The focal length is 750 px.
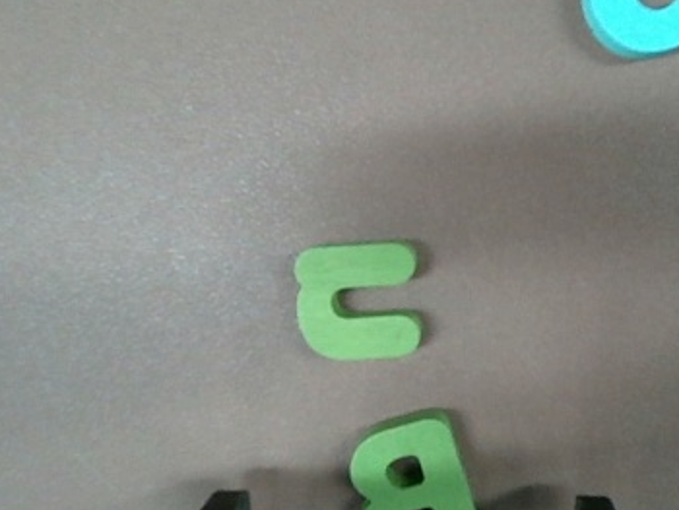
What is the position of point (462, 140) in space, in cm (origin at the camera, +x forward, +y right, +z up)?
(15.3, 2.6, 2.4)

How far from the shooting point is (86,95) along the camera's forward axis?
0.166 m

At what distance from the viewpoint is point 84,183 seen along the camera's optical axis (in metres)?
0.168

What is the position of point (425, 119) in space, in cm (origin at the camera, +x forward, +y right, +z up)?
(15.4, 1.8, 2.8)

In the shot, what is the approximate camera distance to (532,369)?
15.4 cm

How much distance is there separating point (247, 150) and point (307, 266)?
2.8 cm

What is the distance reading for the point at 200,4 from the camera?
6.32 inches

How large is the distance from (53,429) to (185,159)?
65 millimetres

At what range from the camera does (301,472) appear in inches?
6.48

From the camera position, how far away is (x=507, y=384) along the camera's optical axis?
156 mm

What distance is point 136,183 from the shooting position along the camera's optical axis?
16.6 cm

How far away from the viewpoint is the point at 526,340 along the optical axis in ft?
0.506

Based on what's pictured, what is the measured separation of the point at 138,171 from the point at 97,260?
21mm

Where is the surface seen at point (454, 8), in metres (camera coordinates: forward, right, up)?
(0.152, 0.024, 0.050)

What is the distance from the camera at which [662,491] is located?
0.496 feet

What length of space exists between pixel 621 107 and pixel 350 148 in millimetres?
56

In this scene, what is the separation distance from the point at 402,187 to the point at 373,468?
0.058 metres
